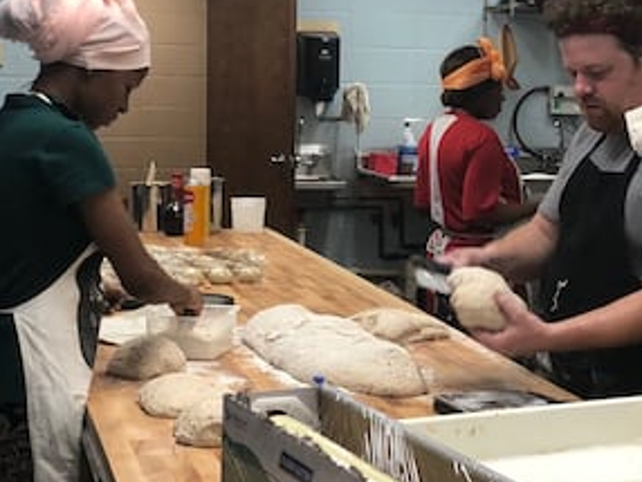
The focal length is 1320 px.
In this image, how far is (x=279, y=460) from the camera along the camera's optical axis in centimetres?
156

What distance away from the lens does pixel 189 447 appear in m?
2.05

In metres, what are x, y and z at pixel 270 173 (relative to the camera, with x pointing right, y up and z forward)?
(-0.28, 0.37, 7.27)

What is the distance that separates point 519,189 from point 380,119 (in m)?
3.09

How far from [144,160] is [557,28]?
599 cm

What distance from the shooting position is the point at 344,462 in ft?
4.65

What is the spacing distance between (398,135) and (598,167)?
574 centimetres

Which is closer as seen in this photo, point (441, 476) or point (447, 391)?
point (441, 476)

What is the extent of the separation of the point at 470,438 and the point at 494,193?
10.4ft

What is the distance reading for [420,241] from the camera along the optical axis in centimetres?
818

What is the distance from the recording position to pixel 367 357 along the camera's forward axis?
93.9 inches

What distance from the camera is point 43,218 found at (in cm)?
224

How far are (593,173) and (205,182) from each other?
7.65 ft

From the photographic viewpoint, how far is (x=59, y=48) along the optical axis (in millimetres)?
2289

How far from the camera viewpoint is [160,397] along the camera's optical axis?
2.25 metres

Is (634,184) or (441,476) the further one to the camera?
(634,184)

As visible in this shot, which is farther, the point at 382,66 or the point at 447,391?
the point at 382,66

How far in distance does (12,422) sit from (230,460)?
0.69 m

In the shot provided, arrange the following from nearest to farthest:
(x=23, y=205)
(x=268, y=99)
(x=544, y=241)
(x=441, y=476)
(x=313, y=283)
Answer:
(x=441, y=476)
(x=23, y=205)
(x=544, y=241)
(x=313, y=283)
(x=268, y=99)

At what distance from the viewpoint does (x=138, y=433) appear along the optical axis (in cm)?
213

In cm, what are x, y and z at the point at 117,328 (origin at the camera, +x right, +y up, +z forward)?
(-44, -19, 289)

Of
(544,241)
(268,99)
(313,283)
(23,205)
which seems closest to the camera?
(23,205)

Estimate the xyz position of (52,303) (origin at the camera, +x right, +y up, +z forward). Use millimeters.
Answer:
(-453, -106, 2271)
